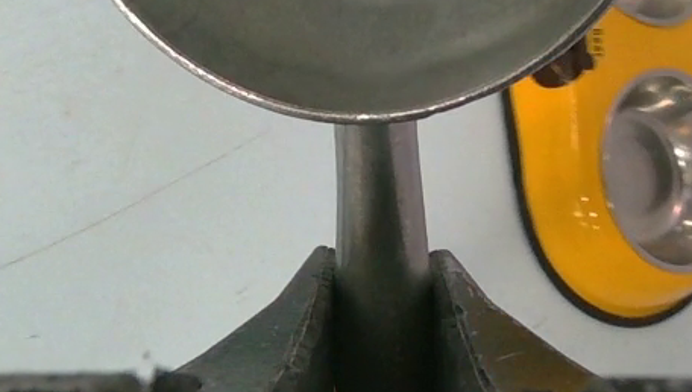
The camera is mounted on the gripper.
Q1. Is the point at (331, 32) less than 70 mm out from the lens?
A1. Nope.

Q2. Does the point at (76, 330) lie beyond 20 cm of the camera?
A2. Yep.

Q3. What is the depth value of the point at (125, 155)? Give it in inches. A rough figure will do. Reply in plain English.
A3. The point at (125, 155) sits 13 in from the camera.

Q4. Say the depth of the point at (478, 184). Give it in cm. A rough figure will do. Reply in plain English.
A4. From where the picture was taken, the point at (478, 184) is about 42 cm away.

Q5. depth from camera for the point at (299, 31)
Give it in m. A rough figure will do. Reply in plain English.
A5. The depth of the point at (299, 31) is 0.11 m.

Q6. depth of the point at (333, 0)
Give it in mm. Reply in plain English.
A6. The camera is separated from the point at (333, 0) by 109 mm.

